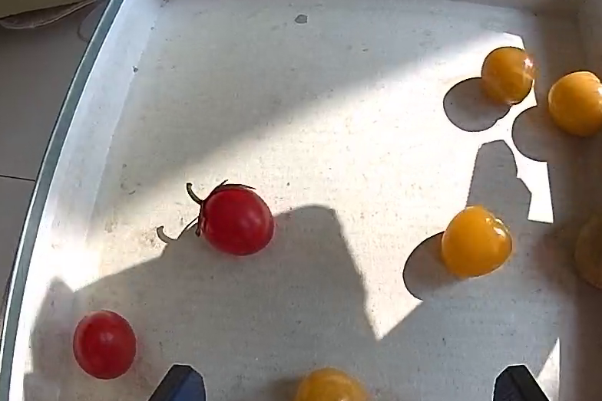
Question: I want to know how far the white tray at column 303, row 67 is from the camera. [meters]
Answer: 0.180

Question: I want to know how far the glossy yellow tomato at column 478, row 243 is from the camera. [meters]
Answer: 0.137

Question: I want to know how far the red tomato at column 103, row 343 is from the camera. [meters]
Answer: 0.129

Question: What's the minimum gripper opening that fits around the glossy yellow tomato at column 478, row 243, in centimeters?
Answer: 2.2

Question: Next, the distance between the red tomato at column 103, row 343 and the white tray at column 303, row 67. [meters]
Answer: 0.127

